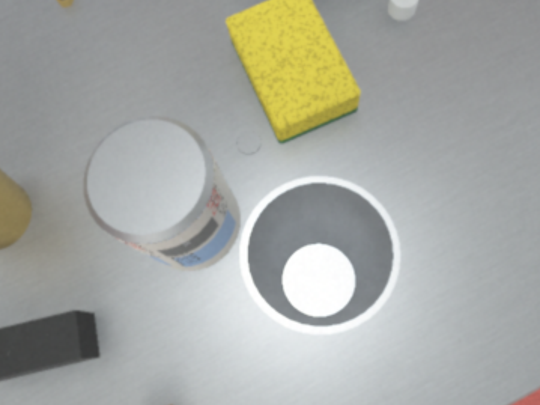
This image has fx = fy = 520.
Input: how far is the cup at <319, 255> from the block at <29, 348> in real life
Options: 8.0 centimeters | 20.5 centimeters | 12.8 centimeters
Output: 20.5 centimeters
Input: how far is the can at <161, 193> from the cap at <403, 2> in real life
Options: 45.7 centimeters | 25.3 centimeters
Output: 25.3 centimeters
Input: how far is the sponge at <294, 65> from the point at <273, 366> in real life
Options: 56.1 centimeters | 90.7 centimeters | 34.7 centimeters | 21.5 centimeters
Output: 21.5 centimeters
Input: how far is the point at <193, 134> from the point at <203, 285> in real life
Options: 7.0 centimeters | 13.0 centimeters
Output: 13.0 centimeters
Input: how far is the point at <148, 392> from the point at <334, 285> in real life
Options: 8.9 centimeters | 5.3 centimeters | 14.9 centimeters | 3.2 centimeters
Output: 14.9 centimeters
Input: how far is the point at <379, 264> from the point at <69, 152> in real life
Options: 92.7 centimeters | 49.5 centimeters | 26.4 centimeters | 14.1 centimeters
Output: 26.4 centimeters
